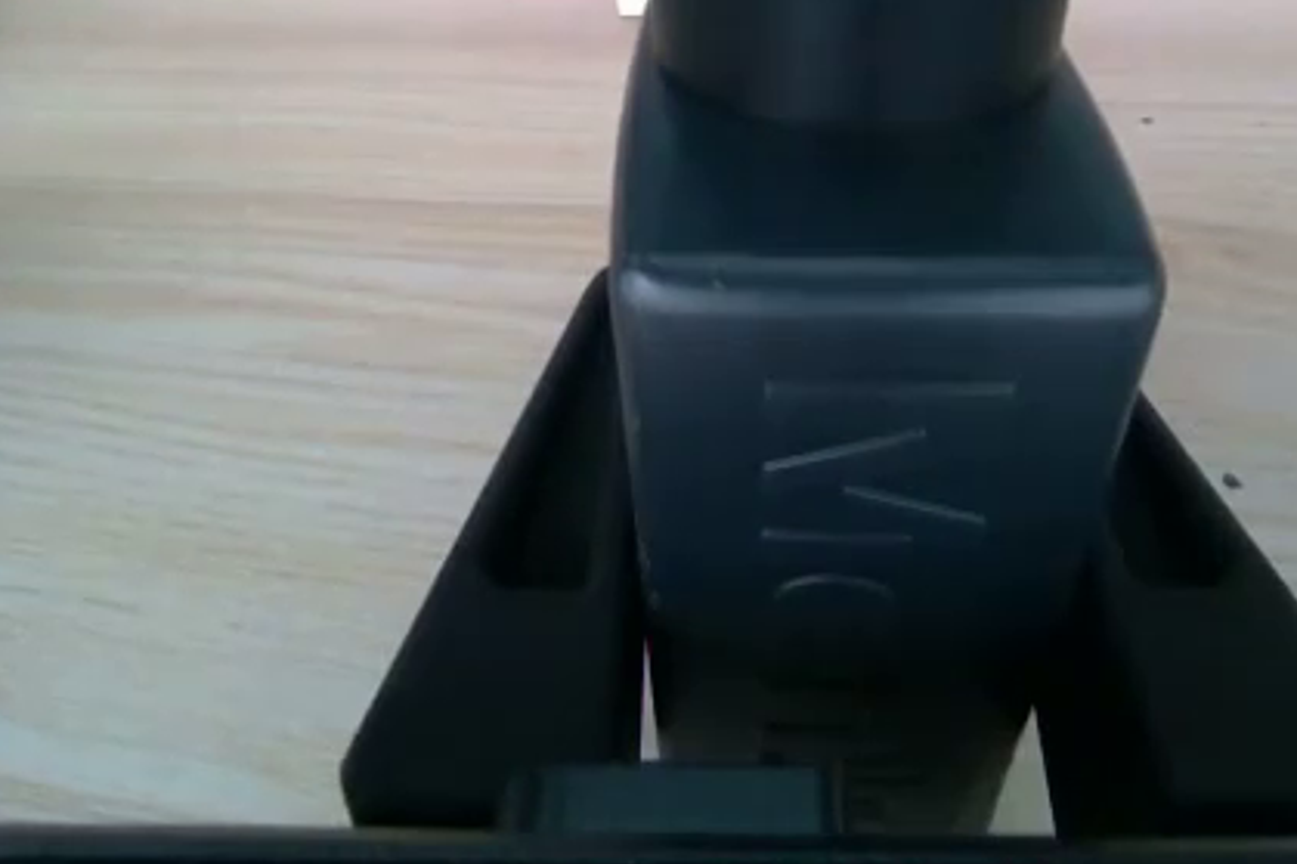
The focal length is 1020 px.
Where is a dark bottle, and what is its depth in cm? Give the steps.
Position in the image: (893, 277)
Endpoints: (614, 298), (1162, 298)
Size in the image = 1162 − 614 = 548 px
Physical size ≈ 3.5 cm
Distance = focal length × physical size / size in the image = 1020 × 3.5 / 548 = 6.5 cm
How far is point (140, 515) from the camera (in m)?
0.19
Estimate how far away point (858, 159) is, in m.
0.07
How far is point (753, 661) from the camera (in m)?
0.09
